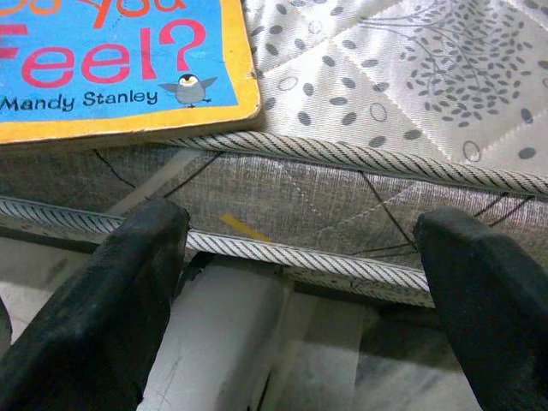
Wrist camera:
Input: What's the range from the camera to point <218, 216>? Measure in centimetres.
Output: 18.4 cm.
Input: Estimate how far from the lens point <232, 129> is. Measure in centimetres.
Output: Estimated at 16.2 cm.
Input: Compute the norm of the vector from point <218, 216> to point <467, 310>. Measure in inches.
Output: It's about 5.1 in.
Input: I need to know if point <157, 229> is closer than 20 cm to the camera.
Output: yes
